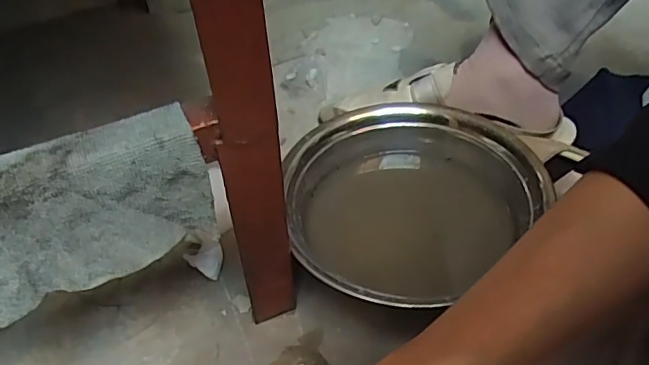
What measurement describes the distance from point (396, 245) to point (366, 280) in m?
0.051

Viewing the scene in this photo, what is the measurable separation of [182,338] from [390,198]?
0.256m

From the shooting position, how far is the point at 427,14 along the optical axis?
0.806 m

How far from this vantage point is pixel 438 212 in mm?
567

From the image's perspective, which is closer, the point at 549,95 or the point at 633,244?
the point at 633,244

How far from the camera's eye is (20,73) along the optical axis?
2.299 feet

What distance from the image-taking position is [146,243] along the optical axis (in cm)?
33.1

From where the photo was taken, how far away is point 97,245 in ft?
1.034

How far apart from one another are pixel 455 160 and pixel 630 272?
0.301m

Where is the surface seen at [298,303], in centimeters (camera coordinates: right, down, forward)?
(-2.3, 10.8, 46.3)

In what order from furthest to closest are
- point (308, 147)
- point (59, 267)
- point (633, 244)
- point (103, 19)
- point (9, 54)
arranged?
point (103, 19) → point (9, 54) → point (308, 147) → point (59, 267) → point (633, 244)

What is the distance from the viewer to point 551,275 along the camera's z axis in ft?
0.798

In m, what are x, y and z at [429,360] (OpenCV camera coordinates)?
(0.046, 0.078, 0.225)

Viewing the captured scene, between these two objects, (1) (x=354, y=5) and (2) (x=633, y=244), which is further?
(1) (x=354, y=5)

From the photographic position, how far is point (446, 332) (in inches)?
9.51

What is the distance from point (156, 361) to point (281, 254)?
0.472 ft

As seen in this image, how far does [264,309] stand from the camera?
0.447 meters

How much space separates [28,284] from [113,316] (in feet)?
0.515

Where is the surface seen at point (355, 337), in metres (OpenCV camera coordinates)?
(0.026, 0.132, 0.438)

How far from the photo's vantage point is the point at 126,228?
0.320 metres

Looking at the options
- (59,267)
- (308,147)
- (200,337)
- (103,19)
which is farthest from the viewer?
(103,19)

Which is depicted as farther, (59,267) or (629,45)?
(629,45)

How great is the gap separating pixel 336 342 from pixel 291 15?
54.4cm
